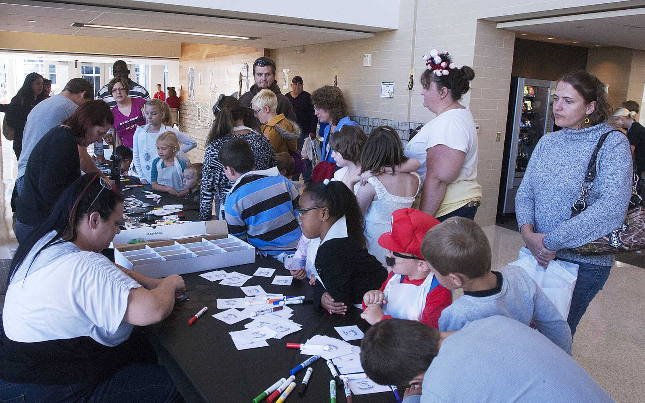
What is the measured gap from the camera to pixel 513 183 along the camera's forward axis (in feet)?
22.9

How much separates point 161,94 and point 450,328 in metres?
13.6

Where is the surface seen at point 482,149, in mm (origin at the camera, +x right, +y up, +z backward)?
(2056, 669, -6254)

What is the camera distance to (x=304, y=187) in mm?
2398

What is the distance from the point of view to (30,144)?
144 inches

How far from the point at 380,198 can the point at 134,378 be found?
1.60m

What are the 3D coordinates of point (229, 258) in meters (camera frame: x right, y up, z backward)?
(-0.50, -0.31, -2.62)

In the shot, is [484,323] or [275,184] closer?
[484,323]

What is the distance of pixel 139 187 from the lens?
4.66 m

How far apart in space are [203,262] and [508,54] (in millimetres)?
5186

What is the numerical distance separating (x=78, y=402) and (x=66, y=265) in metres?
0.52

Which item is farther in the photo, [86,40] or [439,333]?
[86,40]

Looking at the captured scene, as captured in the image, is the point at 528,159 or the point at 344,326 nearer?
the point at 344,326

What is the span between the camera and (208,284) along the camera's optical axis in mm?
2383

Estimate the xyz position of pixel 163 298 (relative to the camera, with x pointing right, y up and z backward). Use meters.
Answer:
(-0.61, -0.37, -1.86)

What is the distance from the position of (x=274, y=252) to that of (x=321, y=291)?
0.92 meters

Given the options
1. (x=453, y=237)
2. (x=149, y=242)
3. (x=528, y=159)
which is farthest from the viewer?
(x=528, y=159)

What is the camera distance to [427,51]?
6340 mm

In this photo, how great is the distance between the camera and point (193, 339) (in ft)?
6.09

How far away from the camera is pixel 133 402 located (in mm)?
1819

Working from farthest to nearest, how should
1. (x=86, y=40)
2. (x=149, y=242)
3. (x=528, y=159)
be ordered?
(x=86, y=40) → (x=528, y=159) → (x=149, y=242)

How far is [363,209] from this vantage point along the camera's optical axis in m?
2.91

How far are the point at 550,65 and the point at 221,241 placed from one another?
7366 mm
